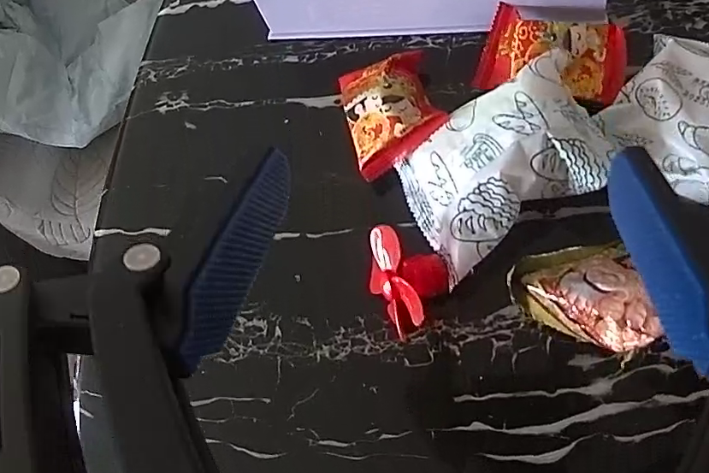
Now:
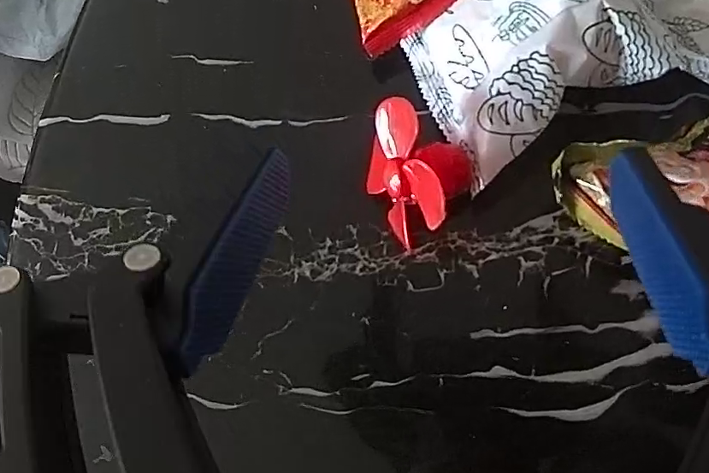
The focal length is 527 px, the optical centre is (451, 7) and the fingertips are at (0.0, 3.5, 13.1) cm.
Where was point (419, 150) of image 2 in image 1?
[405, 261]
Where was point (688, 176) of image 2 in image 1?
[613, 285]
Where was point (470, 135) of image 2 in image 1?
[446, 242]
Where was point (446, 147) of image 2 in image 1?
[426, 256]
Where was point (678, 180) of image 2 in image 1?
[605, 288]
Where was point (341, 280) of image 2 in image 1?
[354, 359]
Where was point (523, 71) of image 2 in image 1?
[483, 192]
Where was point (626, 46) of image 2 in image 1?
[569, 167]
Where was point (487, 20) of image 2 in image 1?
[457, 149]
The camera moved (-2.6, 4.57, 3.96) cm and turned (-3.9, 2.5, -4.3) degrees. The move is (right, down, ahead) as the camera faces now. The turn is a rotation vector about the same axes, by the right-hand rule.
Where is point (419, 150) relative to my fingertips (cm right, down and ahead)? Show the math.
Match in image 1: (405, 261)
Lens distortion: too large to triangulate
Estimated depth ≈ 17.3 cm
Right of the camera = (x - centre x) · depth / focal length = (419 - 451) · 17.3 / 527 = -1.1 cm
Down from the camera = (y - centre y) · depth / focal length = (150 - 7) · 17.3 / 527 = 4.7 cm
From the fingertips = (right, down, depth) - fingertips = (-1.1, 4.7, 17.3) - (0.0, 3.5, 13.1) = (-1.1, 1.2, 4.2) cm
Between the fingers? no
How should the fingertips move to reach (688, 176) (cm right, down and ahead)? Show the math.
Match in image 1: (613, 285)
Lens distortion: significant, but it mostly cancels in the depth
Corrected for the turn = (613, 285) rotated by (3.9, -2.5, 4.3) degrees = (564, 248)
Parallax in x = 564 - 688 = -124 px
Pixels from centre = 564 - 451 = 113 px
Depth = (focal length · move right - pixels from centre · move ahead) / parallax = (527 · (-2.6) - 113 · 3.96) / (-124) = (-1370.2 - 447.48) / (-124) = -1817.68 / (-124) = 14.7 cm
Right of the camera ≈ 7.4 cm
Down from the camera ≈ 5.3 cm
From the fingertips = (right, down, depth) - fingertips = (7.4, 5.3, 14.7) - (0.0, 3.5, 13.1) = (7.4, 1.8, 1.6) cm
Between the fingers? no
